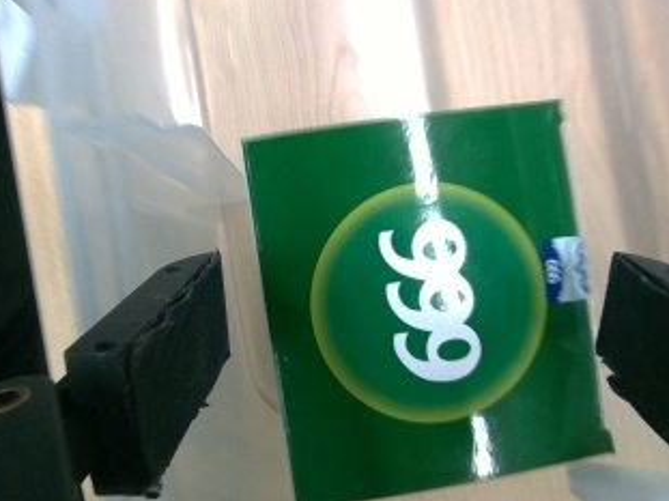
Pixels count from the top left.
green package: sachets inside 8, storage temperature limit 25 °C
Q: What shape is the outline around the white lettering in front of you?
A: It is a circle.
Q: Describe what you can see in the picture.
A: A shiny green package with white characters inside a yellow-edged ring sits between two black gripper fingers, beside a translucent plastic container and above a light wood-grain surface.
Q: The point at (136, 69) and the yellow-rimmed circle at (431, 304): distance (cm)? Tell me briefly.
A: approx 16.4 centimetres
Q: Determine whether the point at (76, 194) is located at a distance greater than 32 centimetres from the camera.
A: no
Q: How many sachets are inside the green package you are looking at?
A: 8 sachets
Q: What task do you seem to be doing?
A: Grasping a box
